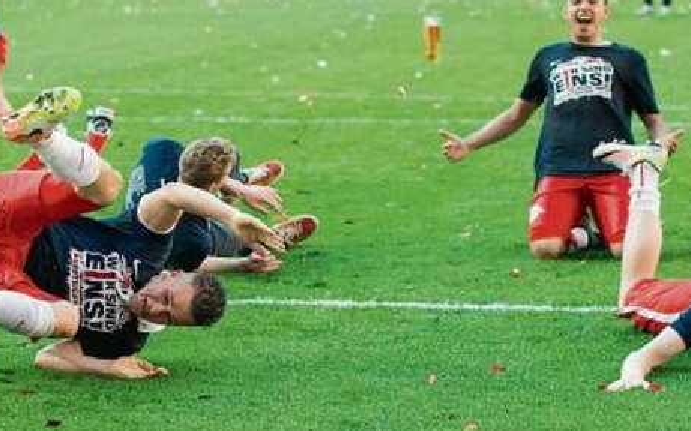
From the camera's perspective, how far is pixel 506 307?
9.45 meters

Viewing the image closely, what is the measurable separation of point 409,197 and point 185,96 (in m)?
5.82

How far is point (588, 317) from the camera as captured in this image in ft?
30.2

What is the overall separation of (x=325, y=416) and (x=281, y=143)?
26.9 ft

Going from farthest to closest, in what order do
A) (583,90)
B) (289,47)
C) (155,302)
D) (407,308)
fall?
(289,47), (583,90), (407,308), (155,302)

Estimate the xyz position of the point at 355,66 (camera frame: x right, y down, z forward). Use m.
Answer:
(0.11, -1.62, 21.26)

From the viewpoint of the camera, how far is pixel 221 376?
806cm

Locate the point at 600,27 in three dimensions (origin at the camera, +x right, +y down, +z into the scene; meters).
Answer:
(1.51, -1.12, 11.68)

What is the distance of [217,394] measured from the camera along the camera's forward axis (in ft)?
25.4

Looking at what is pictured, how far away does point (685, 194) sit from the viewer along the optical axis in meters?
13.1

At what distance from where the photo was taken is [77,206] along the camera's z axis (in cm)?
797

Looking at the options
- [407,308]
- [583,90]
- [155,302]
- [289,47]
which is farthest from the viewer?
[289,47]

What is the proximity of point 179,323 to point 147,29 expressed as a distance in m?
19.0

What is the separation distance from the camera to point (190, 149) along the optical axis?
26.2 ft

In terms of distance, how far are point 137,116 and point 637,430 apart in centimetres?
1042

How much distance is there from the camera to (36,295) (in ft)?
26.2

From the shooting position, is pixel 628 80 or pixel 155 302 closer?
pixel 155 302

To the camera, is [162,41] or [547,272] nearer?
[547,272]

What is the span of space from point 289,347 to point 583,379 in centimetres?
136

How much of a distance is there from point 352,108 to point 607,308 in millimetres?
8502

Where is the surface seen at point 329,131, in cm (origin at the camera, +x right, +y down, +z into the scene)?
(-13, -70, 1623)

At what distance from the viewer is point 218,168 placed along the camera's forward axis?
7.95 meters
